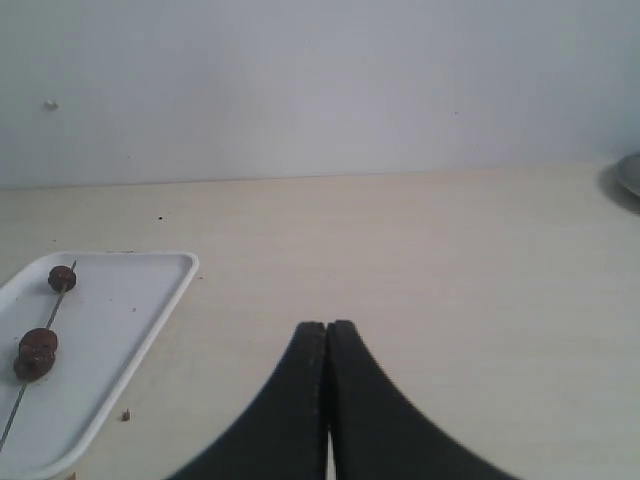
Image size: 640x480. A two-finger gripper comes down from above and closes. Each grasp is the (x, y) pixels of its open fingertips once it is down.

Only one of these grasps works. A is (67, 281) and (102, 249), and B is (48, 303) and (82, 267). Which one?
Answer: B

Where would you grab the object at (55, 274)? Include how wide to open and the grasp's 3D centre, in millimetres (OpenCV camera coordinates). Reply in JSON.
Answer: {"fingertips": [[51, 296], [78, 272]], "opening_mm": 40, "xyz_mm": [-250, 64, 492]}

